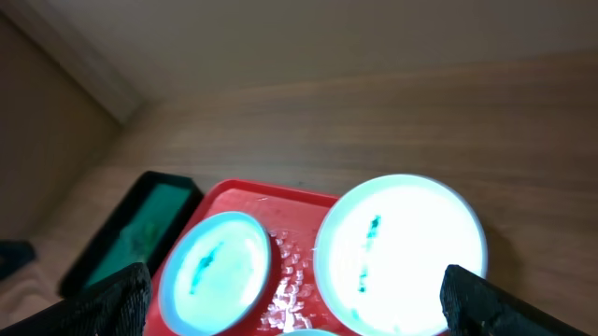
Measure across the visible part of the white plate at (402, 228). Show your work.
Physical span ≈ 18.5 cm
Edges: (314, 255), (486, 255)
Span in pixels = 486 - 314 = 172 px
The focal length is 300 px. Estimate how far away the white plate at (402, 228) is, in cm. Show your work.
Depth = focal length × physical span / span in pixels = 300 × 18.5 / 172 = 32.3 cm
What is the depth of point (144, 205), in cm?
63.0
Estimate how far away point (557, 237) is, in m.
0.306
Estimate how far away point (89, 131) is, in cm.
89.7
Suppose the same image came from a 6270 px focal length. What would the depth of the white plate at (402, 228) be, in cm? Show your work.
Depth = focal length × physical span / span in pixels = 6270 × 18.5 / 172 = 674.4 cm
